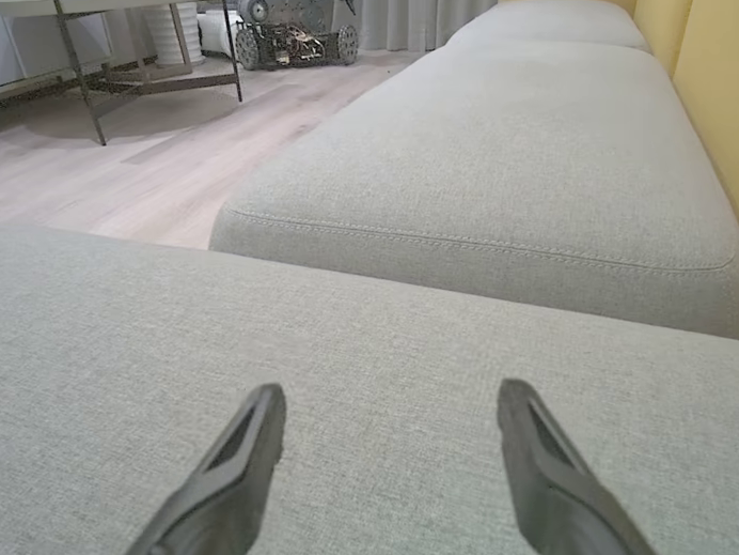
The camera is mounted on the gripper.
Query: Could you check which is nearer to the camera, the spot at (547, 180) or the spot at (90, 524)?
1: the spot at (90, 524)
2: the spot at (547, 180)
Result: 1
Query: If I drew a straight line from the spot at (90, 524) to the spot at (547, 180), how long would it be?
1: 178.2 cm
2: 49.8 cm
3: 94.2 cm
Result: 2
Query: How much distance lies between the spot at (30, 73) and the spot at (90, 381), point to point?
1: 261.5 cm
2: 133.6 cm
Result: 1
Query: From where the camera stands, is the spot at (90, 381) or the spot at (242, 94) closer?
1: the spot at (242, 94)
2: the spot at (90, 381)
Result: 2
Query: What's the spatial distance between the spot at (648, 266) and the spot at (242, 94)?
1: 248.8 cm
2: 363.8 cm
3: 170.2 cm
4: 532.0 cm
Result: 1
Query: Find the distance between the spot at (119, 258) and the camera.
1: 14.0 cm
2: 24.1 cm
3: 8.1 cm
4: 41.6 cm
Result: 4
